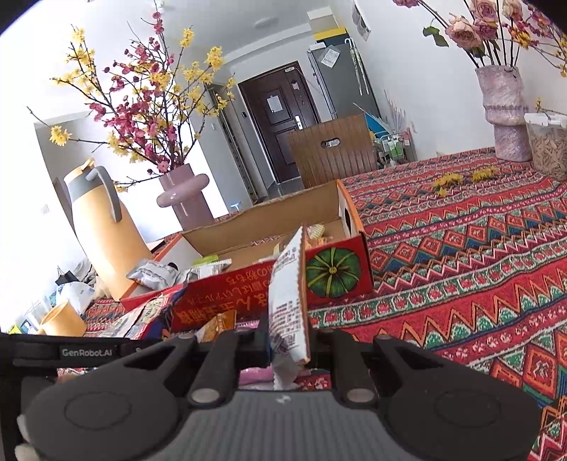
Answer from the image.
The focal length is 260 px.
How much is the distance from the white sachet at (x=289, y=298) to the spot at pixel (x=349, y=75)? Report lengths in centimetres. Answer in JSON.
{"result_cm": 317.4}
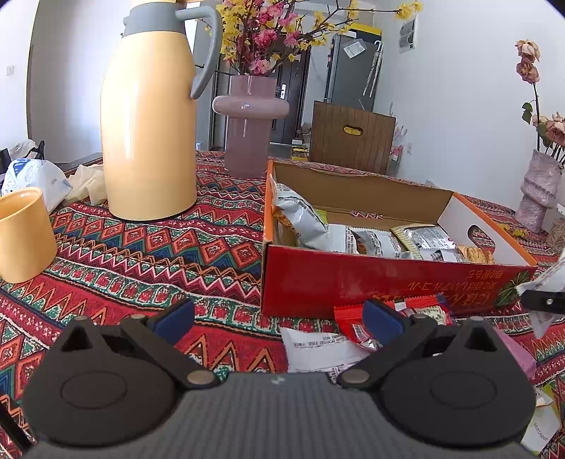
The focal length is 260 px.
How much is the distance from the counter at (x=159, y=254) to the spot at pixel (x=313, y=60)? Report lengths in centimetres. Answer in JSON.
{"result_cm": 470.3}
